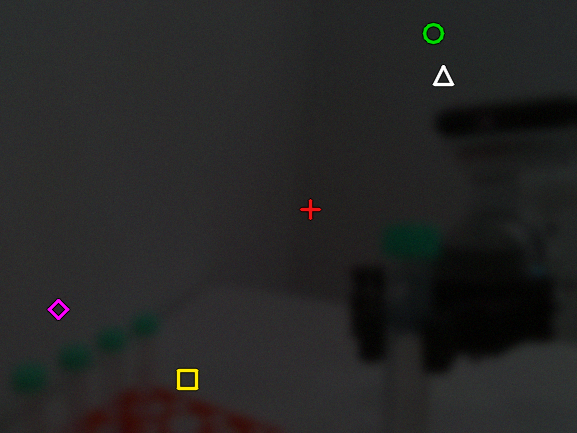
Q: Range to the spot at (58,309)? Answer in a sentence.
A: Relative to the camera, the spot at (58,309) sits at a depth of 579 mm.
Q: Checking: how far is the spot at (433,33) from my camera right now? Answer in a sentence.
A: The spot at (433,33) sits 1159 mm from the camera.
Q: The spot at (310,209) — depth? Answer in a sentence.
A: The spot at (310,209) is at a depth of 1300 mm.
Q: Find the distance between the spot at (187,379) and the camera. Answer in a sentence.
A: In camera coordinates, the spot at (187,379) has a depth of 606 mm.
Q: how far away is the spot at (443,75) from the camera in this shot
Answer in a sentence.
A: The estimated depth of the spot at (443,75) from the camera is 1165 mm.
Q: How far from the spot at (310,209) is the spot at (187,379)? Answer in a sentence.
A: Measured point to point, the spot at (187,379) and the spot at (310,209) are 742 mm apart.
